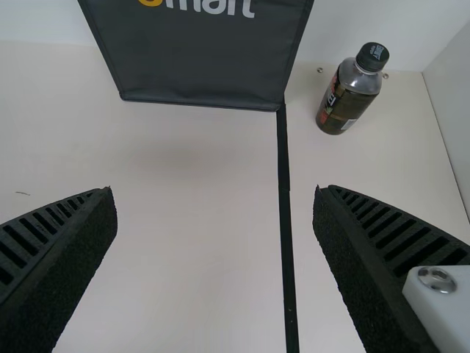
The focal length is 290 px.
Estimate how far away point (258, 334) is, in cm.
38.2
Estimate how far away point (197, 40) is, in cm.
41.6
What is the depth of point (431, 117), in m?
0.562
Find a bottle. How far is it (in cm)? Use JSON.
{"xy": [350, 91], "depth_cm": 43.1}
